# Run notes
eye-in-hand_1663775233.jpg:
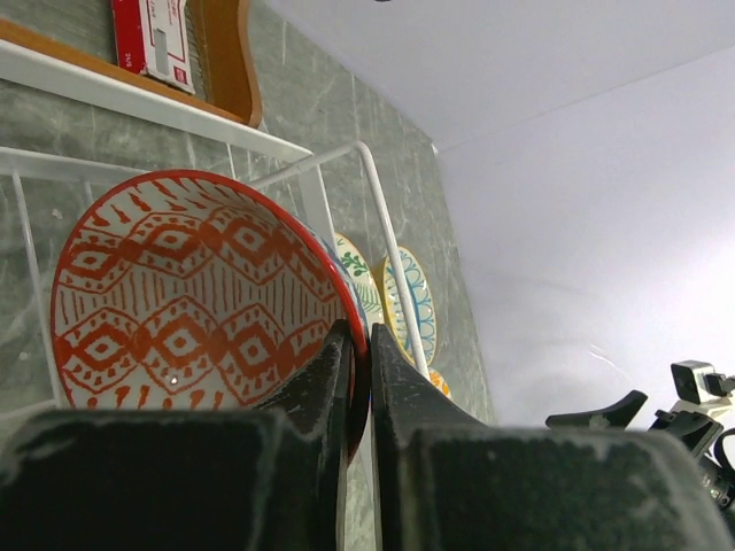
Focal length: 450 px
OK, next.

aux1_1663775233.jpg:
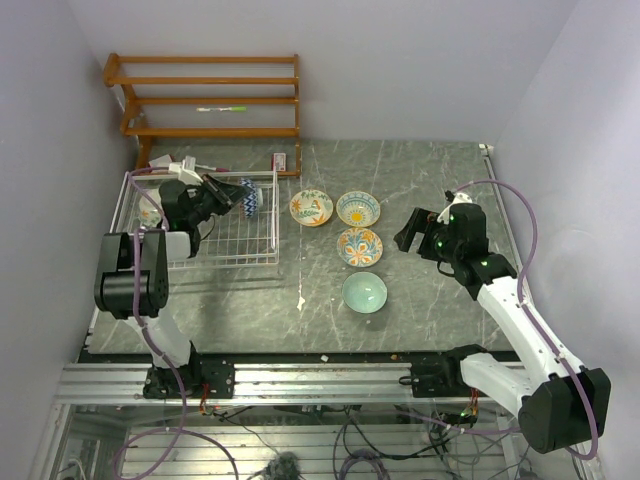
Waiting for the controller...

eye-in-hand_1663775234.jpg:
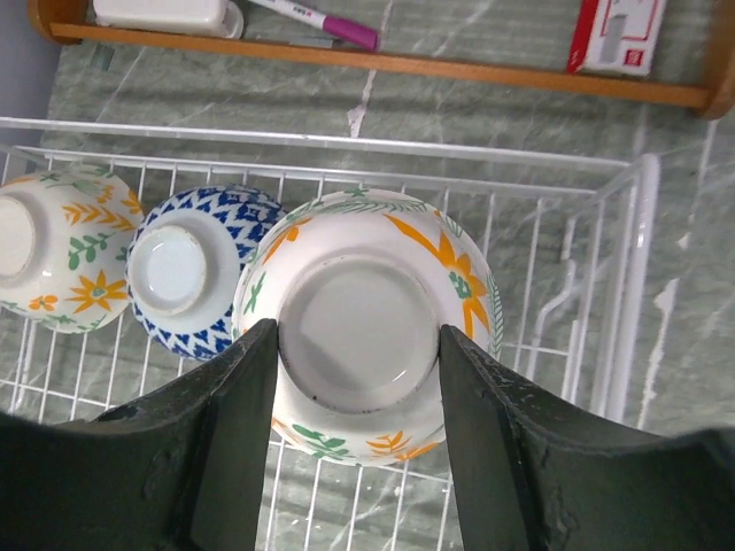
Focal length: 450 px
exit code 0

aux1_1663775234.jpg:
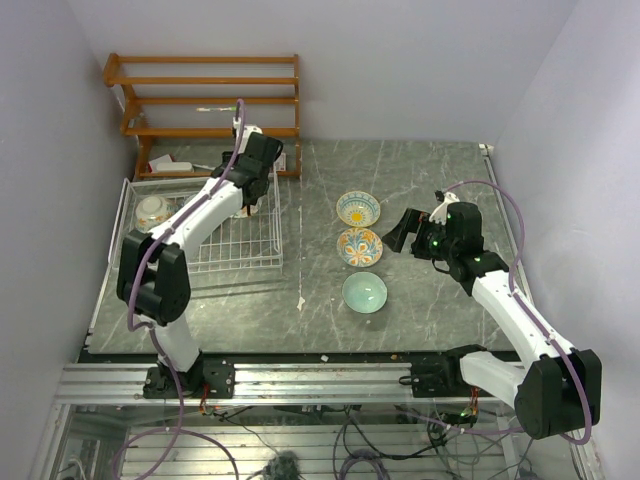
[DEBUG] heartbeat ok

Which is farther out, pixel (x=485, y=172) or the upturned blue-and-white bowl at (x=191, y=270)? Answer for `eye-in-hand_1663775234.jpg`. Pixel (x=485, y=172).
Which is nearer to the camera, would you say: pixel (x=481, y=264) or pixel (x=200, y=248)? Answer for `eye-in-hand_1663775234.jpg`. Pixel (x=481, y=264), it seems.
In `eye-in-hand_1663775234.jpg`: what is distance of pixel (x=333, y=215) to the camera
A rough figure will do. Pixel (x=333, y=215) sits about 16 cm away.
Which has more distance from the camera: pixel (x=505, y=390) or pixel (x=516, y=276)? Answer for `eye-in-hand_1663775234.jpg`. Pixel (x=516, y=276) lies farther out.
